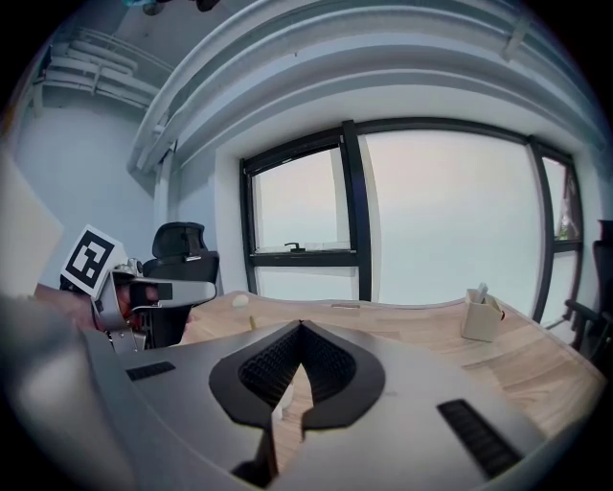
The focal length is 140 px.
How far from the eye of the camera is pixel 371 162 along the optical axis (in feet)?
2.60

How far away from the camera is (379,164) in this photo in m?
0.78

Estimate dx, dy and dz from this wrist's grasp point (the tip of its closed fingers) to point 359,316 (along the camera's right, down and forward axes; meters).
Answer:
(0.193, 0.189, 0.353)

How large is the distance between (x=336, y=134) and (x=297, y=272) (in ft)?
3.19

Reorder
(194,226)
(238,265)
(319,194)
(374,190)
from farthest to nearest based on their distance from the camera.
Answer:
(238,265) → (319,194) → (374,190) → (194,226)

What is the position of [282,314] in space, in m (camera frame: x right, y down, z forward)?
(-0.093, 0.257, 0.525)

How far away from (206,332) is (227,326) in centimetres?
7.5

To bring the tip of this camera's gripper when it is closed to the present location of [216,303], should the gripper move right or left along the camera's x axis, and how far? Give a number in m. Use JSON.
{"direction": "left", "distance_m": 0.434}

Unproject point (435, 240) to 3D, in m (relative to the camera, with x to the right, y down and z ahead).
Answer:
(0.764, -0.042, 0.689)

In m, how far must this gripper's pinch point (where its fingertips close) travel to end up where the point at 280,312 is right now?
0.49

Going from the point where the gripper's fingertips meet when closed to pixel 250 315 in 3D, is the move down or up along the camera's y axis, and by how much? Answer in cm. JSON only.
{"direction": "down", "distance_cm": 21.3}

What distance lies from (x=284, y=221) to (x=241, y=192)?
0.43m

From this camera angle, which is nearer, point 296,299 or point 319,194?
point 319,194

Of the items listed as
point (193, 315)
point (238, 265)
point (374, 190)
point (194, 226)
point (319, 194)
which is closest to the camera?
point (193, 315)

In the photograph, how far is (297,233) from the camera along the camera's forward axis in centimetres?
101.7

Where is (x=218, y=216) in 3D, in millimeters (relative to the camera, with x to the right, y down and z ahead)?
(-593, -212, 886)

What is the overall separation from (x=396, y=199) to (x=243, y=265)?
3.785ft

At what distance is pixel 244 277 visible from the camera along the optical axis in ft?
3.52

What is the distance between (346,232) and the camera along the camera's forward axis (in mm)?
890

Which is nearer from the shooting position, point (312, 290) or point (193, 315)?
point (193, 315)

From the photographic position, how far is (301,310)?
54.9 cm

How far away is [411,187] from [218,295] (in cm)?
141.9

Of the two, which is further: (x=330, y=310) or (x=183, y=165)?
(x=183, y=165)

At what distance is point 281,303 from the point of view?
0.62m

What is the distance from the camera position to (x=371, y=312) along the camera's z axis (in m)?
0.48

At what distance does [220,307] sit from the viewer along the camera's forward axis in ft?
1.91

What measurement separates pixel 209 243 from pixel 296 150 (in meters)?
0.89
